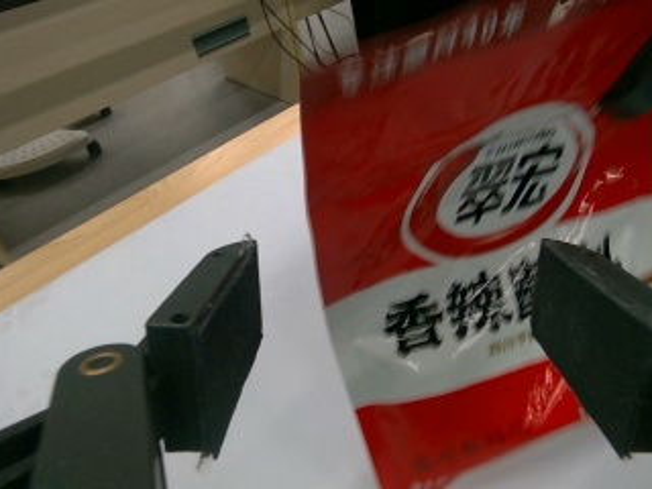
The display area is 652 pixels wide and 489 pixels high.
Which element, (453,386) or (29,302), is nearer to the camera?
(453,386)

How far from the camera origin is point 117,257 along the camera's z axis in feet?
1.250

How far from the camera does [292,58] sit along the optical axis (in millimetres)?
1658

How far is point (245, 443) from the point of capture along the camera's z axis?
0.251m

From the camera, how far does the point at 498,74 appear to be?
13.8 centimetres

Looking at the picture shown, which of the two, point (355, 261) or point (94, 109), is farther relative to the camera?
point (94, 109)

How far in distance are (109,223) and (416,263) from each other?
1.233ft

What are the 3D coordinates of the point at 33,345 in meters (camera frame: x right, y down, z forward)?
(-0.209, 0.072, 0.326)

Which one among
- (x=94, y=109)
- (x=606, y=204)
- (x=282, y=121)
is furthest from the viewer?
(x=94, y=109)

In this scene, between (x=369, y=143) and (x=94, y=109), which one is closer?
(x=369, y=143)

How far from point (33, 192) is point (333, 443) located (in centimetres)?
175.2

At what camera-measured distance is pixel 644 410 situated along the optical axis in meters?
0.066

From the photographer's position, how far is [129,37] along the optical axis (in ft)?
4.169

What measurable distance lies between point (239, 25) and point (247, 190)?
4.143ft

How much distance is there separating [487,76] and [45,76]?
135.3cm

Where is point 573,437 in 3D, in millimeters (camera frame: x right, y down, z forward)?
(124, 97, 214)

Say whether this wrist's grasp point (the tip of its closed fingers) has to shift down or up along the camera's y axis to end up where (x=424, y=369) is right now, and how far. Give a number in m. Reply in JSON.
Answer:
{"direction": "down", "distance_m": 0.046}

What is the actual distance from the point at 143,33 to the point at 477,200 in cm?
139.5

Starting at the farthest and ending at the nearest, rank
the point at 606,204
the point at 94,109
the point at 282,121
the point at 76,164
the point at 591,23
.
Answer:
the point at 76,164
the point at 94,109
the point at 282,121
the point at 606,204
the point at 591,23

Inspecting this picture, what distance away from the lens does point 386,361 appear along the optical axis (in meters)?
0.185

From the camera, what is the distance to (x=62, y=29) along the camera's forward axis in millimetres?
1156

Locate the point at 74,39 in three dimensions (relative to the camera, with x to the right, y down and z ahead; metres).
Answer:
(-0.655, -0.534, 1.184)

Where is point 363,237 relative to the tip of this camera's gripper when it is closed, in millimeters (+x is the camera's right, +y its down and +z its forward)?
(-2, -10, 46)

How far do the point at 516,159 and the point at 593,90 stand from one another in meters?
0.035

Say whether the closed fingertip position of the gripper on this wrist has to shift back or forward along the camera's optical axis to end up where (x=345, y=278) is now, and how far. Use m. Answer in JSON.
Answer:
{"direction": "forward", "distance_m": 0.053}

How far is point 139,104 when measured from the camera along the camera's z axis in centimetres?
201.2

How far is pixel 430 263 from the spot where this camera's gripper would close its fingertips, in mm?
64
